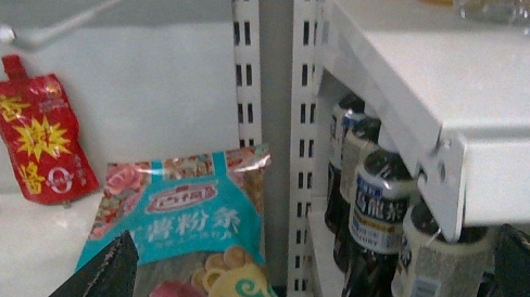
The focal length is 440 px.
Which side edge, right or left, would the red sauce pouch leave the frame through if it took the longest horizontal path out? right
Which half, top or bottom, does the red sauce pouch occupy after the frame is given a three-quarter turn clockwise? bottom
